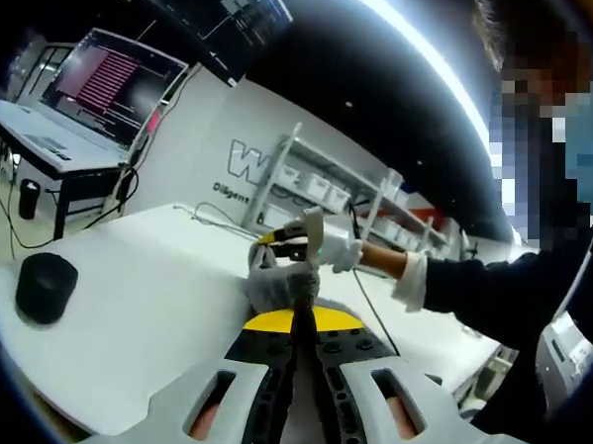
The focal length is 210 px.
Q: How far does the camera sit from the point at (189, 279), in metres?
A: Approximately 0.312 metres.
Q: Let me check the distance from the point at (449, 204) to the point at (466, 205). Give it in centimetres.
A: Approximately 45.0 centimetres.
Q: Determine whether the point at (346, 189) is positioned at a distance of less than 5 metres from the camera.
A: Yes.
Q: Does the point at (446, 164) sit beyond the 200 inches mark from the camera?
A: No.
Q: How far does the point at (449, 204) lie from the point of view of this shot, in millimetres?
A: Approximately 3949 millimetres.
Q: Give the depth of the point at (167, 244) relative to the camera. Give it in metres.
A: Approximately 0.402 metres.
